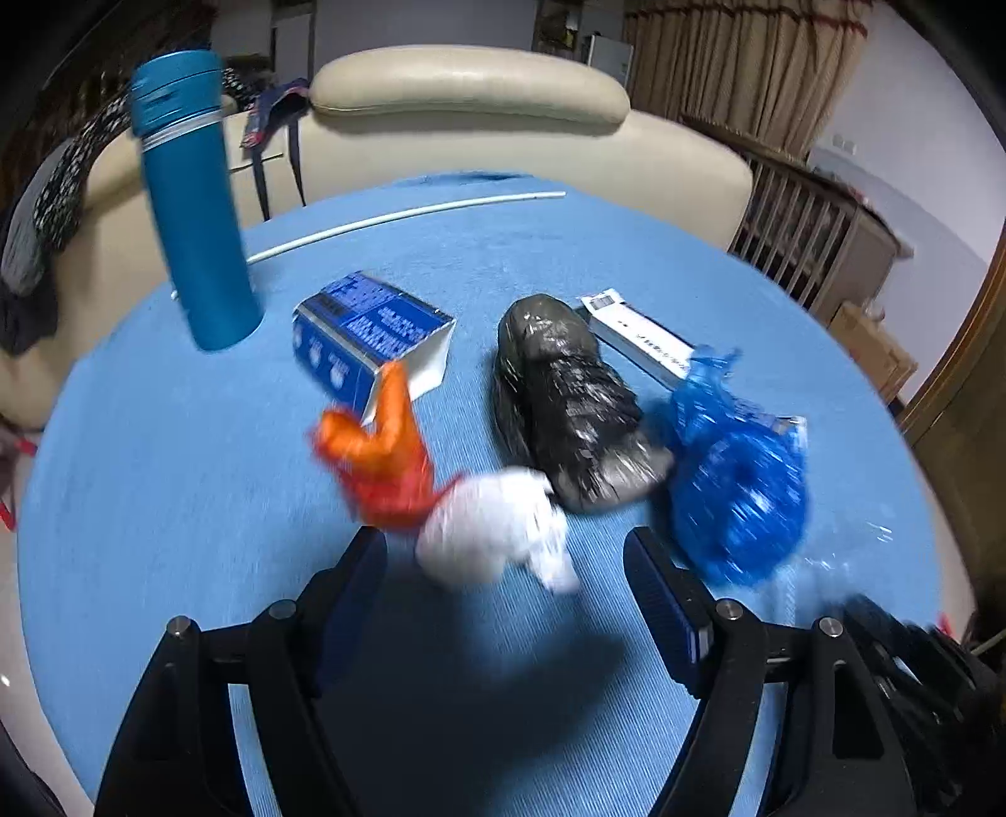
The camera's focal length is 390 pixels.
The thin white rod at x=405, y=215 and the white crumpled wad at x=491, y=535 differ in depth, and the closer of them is the white crumpled wad.
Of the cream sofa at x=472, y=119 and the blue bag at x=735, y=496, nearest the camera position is the blue bag.
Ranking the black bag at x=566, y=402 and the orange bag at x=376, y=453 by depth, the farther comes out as the black bag.
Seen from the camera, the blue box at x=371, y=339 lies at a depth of 19.1cm.
